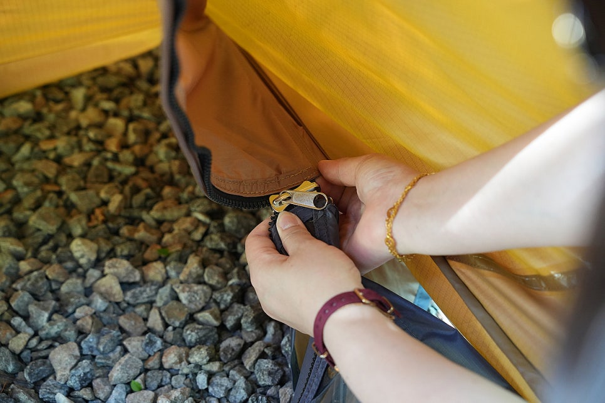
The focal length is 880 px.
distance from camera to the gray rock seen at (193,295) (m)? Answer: 0.785 metres
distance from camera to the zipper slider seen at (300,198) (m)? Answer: 0.626 metres
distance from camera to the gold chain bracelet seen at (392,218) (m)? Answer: 0.589 metres
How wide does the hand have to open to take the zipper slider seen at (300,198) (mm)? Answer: 14 millimetres
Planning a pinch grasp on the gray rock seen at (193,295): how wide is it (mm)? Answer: 34 millimetres
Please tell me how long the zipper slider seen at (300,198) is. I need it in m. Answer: 0.042 metres
